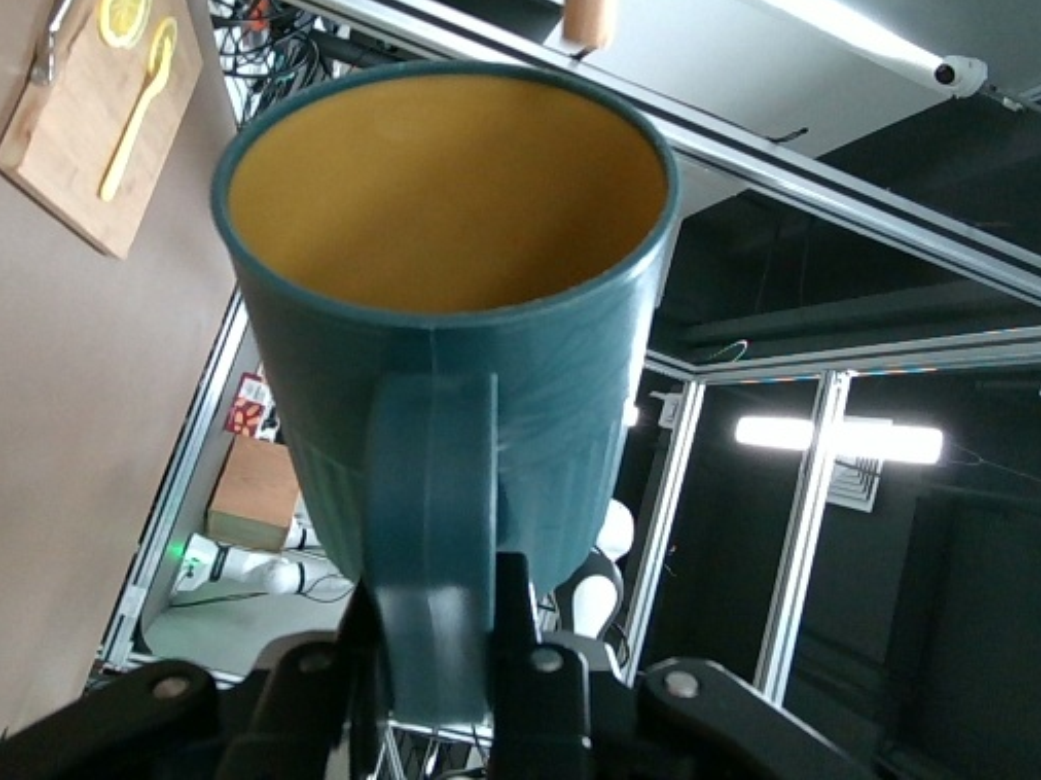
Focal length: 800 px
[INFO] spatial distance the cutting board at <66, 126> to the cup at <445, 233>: 51.4 centimetres
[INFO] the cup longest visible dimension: 11.0 centimetres
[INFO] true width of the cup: 6.9 centimetres
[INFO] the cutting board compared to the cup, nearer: The cup
